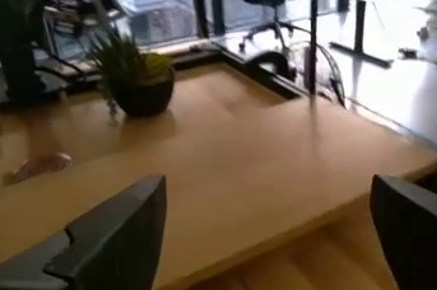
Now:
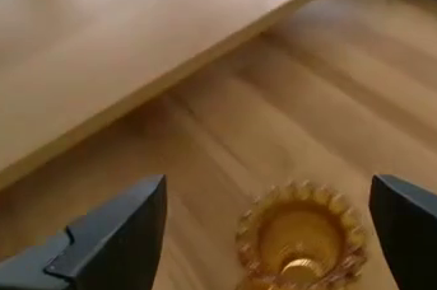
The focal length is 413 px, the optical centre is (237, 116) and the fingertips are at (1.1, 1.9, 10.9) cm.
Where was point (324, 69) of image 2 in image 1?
[371, 267]
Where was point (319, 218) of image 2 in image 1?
out of view
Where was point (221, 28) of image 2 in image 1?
[288, 218]
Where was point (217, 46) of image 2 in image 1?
[283, 234]
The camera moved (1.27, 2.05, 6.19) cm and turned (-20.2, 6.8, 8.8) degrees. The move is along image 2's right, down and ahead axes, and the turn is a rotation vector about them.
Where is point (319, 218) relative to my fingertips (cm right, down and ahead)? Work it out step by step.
Match in image 1: out of view, so can't triangulate
Depth by eye ≈ 13.7 cm
Right of the camera = (x − centre x) × depth ÷ focal length = (319 − 237) × 13.7 ÷ 413 = 2.7 cm
Down from the camera = (y − centre y) × depth ÷ focal length = (218 − 116) × 13.7 ÷ 413 = 3.4 cm
From the fingertips = (right, down, depth) − fingertips = (2.7, 3.4, 13.7) − (1.1, 1.9, 10.9) = (1.6, 1.5, 2.8) cm
Between the fingers? no
